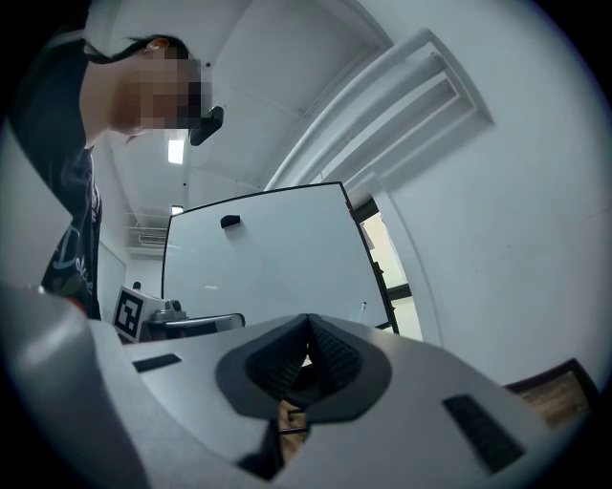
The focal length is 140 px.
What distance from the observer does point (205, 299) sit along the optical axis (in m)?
0.621

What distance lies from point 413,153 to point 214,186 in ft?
10.253

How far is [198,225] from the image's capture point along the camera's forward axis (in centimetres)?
76.7

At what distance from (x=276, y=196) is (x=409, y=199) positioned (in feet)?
2.918

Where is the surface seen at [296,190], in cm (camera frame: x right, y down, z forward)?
(-6.4, -33.9, 88.4)

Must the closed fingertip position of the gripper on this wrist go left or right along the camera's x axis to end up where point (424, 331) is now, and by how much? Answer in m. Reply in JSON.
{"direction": "right", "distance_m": 0.740}

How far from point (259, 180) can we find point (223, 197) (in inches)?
35.00

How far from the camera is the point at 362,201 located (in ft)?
4.412

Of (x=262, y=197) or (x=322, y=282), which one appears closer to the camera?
(x=322, y=282)

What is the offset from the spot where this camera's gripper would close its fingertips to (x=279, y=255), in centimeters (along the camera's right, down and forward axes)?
(-13.2, 0.8, 62.0)

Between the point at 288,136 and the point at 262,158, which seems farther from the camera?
the point at 262,158

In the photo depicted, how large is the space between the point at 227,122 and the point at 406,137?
221.1 centimetres

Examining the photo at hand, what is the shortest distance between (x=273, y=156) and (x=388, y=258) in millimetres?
2348

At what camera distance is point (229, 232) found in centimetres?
76.0

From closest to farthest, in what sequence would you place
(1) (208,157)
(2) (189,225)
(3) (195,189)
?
1. (2) (189,225)
2. (1) (208,157)
3. (3) (195,189)

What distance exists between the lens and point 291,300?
65.0 centimetres

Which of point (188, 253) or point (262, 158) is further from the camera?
point (262, 158)

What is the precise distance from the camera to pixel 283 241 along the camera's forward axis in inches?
29.76

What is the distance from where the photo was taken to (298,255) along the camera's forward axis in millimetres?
731

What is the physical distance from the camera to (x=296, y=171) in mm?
1158

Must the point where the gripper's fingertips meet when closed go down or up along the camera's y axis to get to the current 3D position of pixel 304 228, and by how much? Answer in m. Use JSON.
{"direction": "up", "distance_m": 0.135}

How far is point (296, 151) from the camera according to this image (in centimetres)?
95.6

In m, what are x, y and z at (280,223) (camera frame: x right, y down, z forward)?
(-0.147, -0.116, 0.794)

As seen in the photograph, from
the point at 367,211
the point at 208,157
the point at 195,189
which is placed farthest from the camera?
the point at 195,189

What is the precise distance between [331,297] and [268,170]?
2.585 metres

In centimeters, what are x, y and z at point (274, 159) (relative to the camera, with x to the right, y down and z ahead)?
(-56.5, -148.2, 230.7)

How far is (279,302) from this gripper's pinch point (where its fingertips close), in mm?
594
